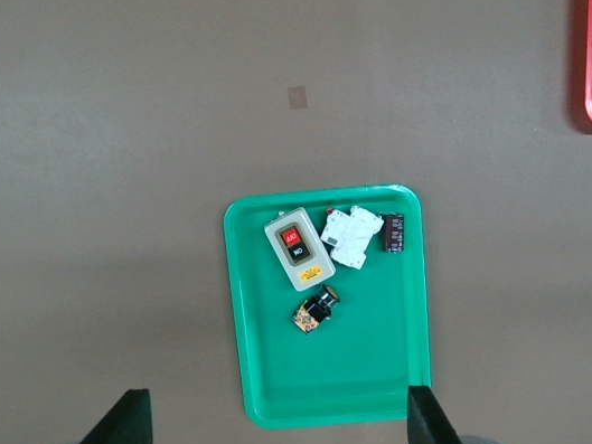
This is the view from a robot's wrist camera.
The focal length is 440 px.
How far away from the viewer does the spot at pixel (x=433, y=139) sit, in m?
0.591 meters
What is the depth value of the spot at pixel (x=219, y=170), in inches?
23.9 inches
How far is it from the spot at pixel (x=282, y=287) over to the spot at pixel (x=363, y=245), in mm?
132 millimeters
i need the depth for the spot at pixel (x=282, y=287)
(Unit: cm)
61.6 centimeters
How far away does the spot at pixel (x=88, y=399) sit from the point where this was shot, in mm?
648 millimeters
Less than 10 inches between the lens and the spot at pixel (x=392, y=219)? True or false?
false
